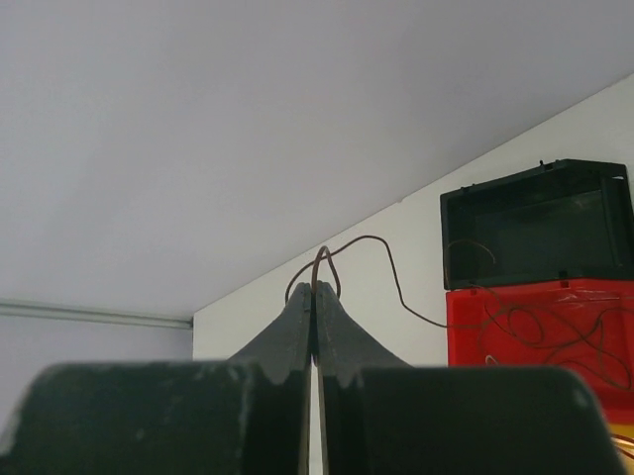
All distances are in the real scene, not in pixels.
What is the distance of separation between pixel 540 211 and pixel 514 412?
49.7cm

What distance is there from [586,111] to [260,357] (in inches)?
20.82

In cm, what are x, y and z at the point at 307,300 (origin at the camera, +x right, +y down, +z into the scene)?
(-0.3, 1.8, 12.0)

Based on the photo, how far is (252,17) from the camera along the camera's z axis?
1.063 ft

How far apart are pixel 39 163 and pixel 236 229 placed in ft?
0.936

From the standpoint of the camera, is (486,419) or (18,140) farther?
(18,140)

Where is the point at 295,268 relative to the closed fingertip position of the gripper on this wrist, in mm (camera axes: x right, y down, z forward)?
(-44, 34, 624)

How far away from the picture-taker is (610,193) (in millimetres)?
381

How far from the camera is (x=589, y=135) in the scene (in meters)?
0.443

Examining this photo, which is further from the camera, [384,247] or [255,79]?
[384,247]

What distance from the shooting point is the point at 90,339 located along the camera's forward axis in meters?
0.921

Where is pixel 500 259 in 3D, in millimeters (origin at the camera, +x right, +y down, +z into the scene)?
(229, 21, 482)

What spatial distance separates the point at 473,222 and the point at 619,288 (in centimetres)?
18.8

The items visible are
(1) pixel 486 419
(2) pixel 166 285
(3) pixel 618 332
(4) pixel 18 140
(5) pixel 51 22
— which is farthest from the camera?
(2) pixel 166 285

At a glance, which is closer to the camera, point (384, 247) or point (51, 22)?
point (51, 22)

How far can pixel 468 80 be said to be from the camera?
412mm

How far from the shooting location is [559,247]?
435 mm

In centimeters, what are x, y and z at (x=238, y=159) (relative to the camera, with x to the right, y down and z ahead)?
(-10.1, -10.5, 49.0)

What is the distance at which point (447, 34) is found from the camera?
359 mm

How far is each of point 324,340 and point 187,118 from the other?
391mm

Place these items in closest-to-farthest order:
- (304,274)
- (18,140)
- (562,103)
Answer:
(18,140) → (562,103) → (304,274)

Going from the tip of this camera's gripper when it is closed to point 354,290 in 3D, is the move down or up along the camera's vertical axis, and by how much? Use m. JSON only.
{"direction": "down", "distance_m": 0.063}

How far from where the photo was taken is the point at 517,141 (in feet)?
1.648

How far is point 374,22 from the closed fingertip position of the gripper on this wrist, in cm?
29.0

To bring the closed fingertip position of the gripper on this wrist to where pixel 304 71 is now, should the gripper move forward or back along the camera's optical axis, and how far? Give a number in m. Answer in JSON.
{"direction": "forward", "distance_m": 0.231}

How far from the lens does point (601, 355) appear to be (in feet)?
1.256

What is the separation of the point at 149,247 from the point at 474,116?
0.554 metres
